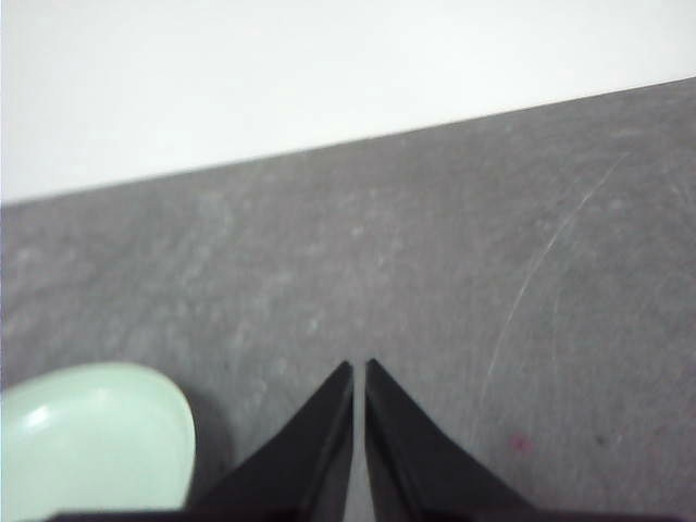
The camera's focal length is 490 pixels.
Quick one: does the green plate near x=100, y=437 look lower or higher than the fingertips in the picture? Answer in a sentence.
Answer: In the picture, the green plate near x=100, y=437 appears lower than the fingertips.
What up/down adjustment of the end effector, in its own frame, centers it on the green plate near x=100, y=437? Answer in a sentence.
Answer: The gripper's vertical error to the green plate near x=100, y=437, expressed in its own frame, is 14.2 cm down.
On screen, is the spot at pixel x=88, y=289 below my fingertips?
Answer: No.
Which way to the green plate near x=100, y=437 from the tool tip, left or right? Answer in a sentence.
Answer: The green plate near x=100, y=437 is positioned to the gripper's left.
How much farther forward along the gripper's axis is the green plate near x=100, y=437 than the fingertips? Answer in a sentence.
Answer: Counting only the direction the gripper points, the green plate near x=100, y=437 is ahead of the jaw tips by 14.2 cm.
